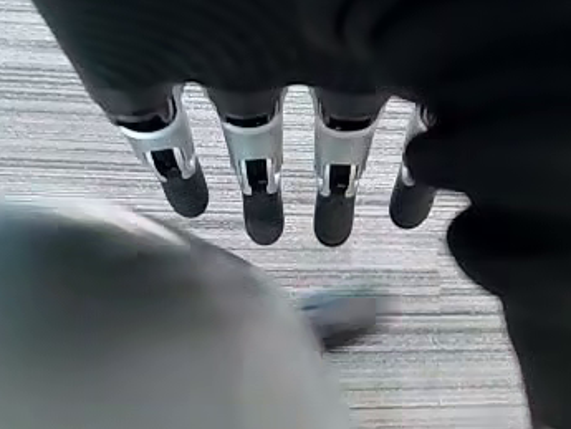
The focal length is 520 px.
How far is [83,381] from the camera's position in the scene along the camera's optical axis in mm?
140

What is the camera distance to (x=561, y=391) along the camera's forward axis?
0.057 meters

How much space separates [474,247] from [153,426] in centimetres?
11.3

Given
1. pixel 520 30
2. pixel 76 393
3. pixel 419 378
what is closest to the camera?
pixel 520 30

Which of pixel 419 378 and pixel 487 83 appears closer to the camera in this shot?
pixel 487 83

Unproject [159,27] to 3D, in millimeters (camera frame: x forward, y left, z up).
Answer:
(87, 19, 28)

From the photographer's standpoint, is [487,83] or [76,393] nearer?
[487,83]

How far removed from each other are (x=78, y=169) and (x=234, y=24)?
21.20 inches

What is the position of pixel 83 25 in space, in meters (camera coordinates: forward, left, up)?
(0.088, 0.031, 0.029)

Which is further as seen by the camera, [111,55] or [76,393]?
[76,393]

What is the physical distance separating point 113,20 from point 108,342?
9.5 centimetres

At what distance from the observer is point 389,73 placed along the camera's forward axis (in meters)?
0.070

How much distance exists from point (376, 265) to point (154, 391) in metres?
0.442

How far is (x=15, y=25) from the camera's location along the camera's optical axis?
61.9cm

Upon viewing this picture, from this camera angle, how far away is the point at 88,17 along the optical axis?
0.086 metres

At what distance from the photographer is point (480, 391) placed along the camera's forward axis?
1.774 ft

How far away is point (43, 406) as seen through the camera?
0.133 meters

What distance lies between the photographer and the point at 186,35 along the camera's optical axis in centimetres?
8.8

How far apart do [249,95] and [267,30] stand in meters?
0.035

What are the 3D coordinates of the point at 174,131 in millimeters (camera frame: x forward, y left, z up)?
(149, 30, 22)

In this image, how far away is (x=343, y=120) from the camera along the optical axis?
14.0 cm

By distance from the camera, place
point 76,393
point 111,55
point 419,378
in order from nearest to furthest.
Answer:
point 111,55
point 76,393
point 419,378

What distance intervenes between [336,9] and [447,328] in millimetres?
538
